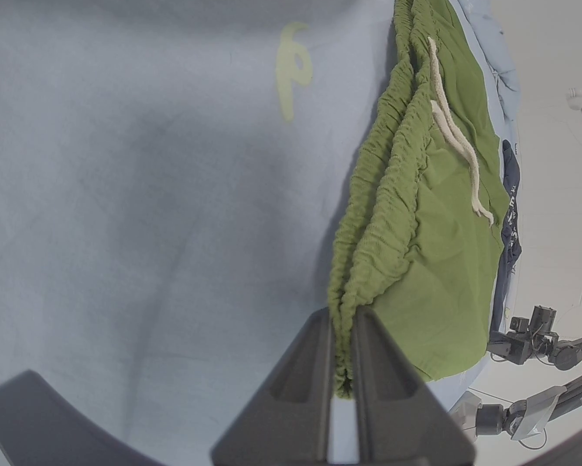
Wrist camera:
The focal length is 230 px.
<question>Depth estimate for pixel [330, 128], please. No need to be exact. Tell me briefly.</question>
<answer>Relative to the camera, pixel [330, 128] sits at a depth of 107 mm.</answer>
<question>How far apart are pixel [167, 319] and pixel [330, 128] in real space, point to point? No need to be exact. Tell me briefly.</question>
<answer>The estimated distance from pixel [330, 128] to pixel [167, 319] is 111 mm.</answer>
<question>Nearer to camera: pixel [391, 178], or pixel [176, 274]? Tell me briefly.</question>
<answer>Comparing pixel [391, 178] with pixel [176, 274], the nearer to the camera is pixel [176, 274].</answer>
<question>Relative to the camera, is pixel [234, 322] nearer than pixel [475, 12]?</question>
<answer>Yep.</answer>
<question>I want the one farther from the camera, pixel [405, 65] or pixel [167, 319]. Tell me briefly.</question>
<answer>Checking pixel [405, 65] against pixel [167, 319], the farther from the camera turns out to be pixel [405, 65].</answer>
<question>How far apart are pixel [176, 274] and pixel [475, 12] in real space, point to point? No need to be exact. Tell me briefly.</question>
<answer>The distance of pixel [176, 274] from pixel [475, 12] is about 815 mm.</answer>
